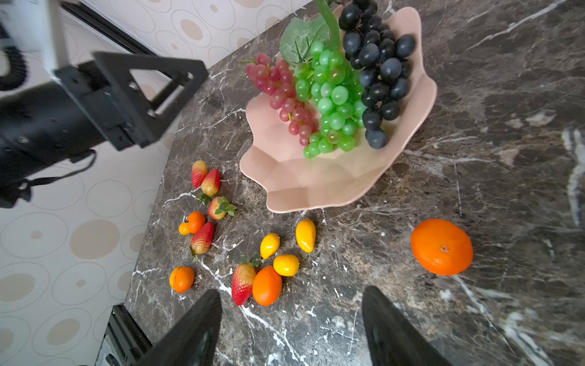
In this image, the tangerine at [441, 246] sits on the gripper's right.
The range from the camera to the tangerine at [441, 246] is 16.5 cm.
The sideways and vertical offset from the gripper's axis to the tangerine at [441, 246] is 12.2 cm to the right and 3.1 cm down.
